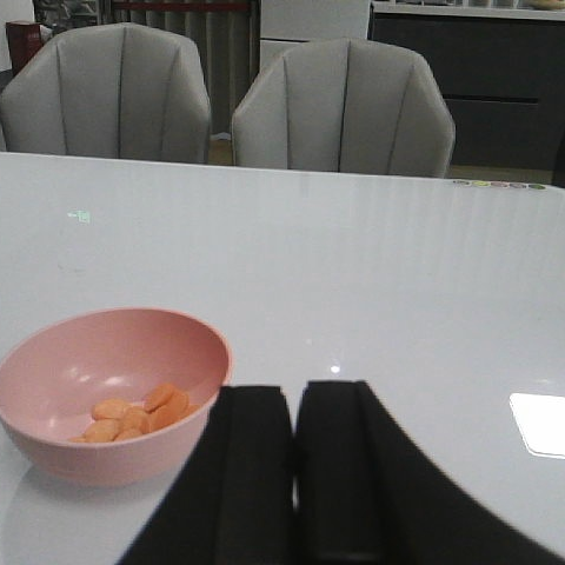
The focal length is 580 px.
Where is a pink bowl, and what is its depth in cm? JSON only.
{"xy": [91, 358], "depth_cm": 38.7}
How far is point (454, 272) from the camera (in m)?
0.603
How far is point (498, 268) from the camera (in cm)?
61.4
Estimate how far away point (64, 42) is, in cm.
134.8
